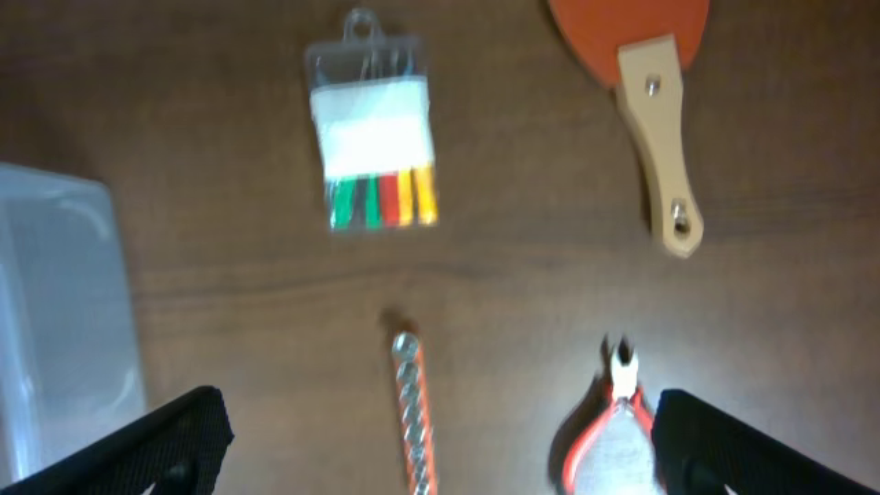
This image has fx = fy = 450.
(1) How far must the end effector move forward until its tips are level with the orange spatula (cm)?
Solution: 22.7 centimetres
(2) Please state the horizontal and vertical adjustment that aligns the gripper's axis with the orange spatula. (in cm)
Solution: right: 11.9 centimetres; up: 7.5 centimetres
